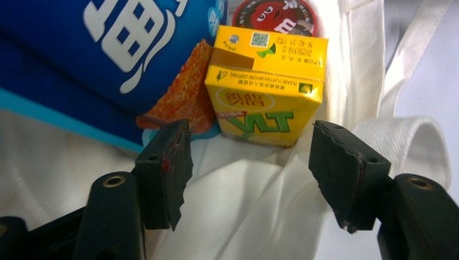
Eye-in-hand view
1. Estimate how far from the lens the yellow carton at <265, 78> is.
approximately 12.6 centimeters
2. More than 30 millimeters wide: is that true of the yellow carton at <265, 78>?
yes
